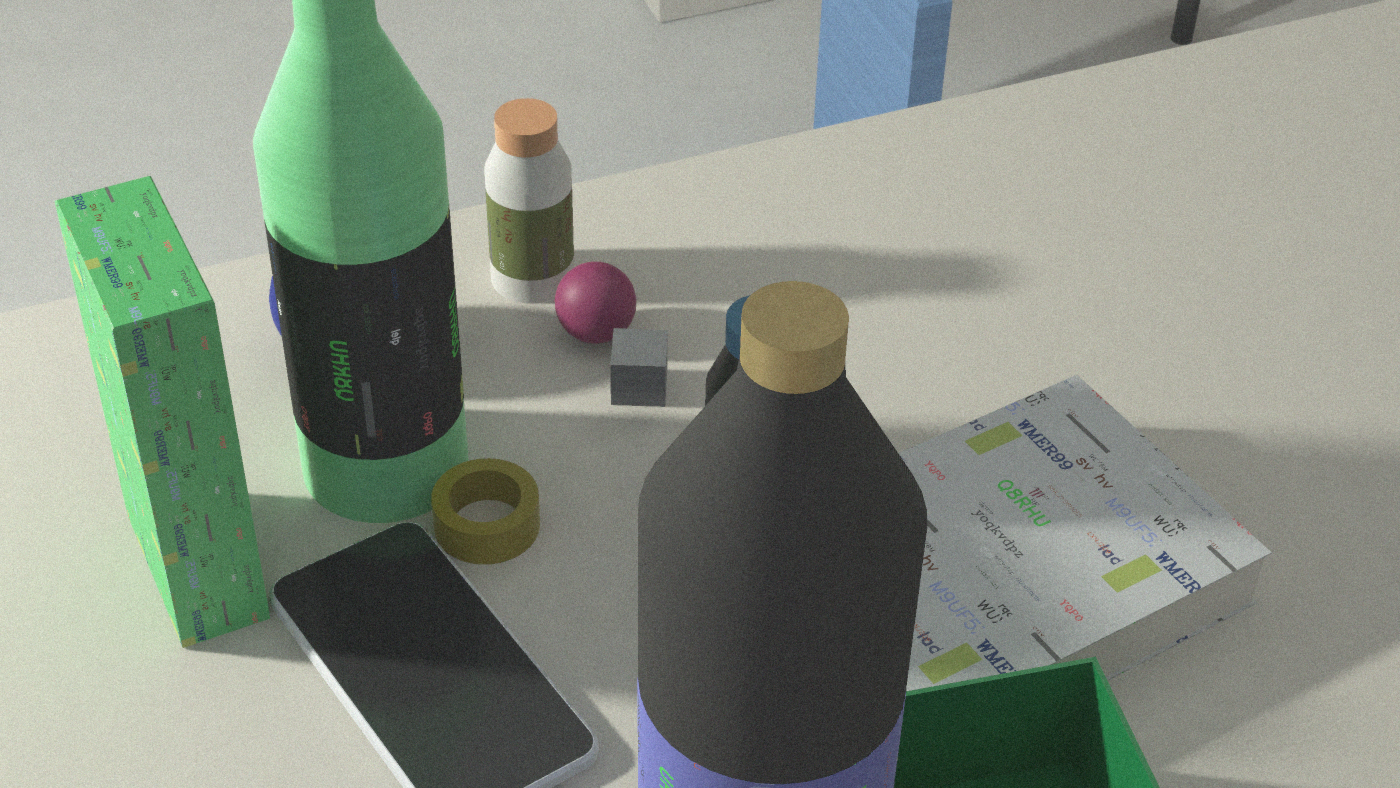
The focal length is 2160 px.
Prompt: between the bottle at x=778, y=571 and the block at x=639, y=367 which is further from camera
Response: the block

Prompt: What's the z-distance of the phone at x=431, y=667 from the camera?
Response: 899 mm

Prompt: Need depth of pixel x=1199, y=106 from the camera.
Response: 1218 mm

Prompt: What distance is there between the bottle at x=778, y=571 and the block at x=639, y=367?
Response: 399 mm

Prompt: Is the camera closer to pixel x=633, y=717 than to pixel x=720, y=309? True or false?
Response: true

Prompt: depth from camera for pixel x=661, y=432
Response: 1016 mm

Prompt: What's the distance to pixel x=387, y=623 from the camera position?
Response: 916 mm

